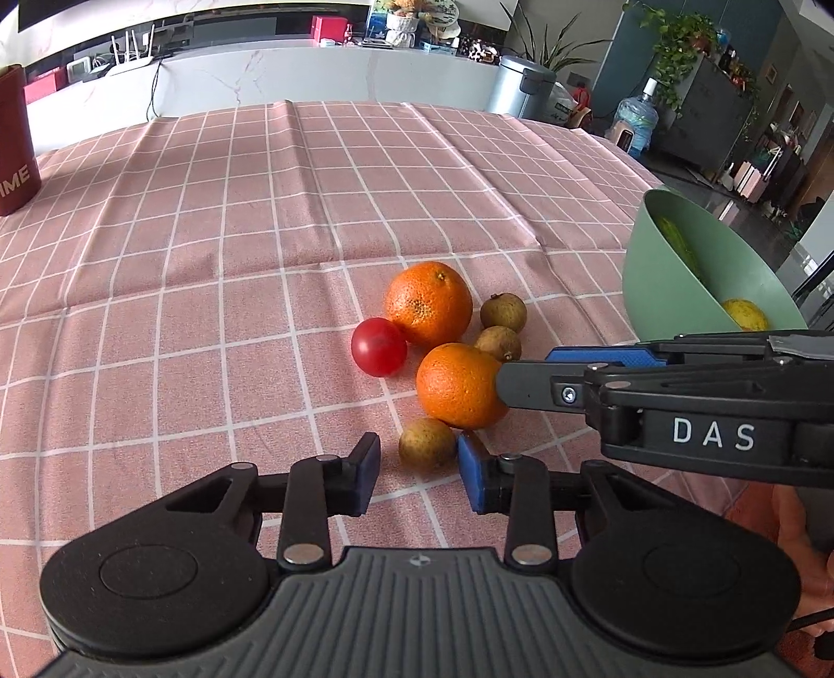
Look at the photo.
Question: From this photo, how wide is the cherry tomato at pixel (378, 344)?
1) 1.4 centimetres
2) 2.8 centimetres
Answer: 2

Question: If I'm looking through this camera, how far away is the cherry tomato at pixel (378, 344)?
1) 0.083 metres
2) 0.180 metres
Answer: 2

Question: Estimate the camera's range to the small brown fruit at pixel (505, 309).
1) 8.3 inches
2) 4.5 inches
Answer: 1

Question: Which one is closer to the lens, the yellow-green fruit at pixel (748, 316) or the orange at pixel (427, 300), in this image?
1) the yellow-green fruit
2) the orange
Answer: 2

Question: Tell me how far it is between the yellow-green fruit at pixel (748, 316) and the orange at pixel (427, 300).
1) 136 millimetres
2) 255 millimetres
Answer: 2

